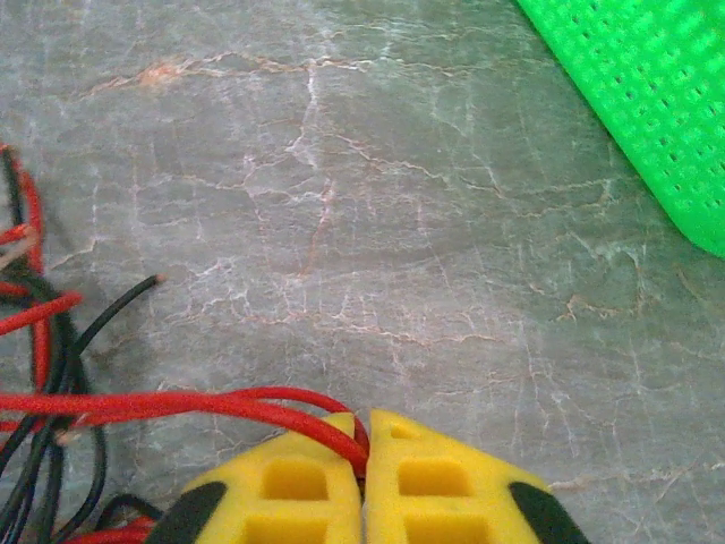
Depth to pixel x=104, y=201, please.
Somewhere near 16.6 centimeters.
How far would I have to move to get from pixel x=231, y=434 to pixel x=141, y=383 in a straight line?
roughly 3.6 centimeters
camera to pixel x=414, y=215 distance pls
Depth: 18.0 centimeters.
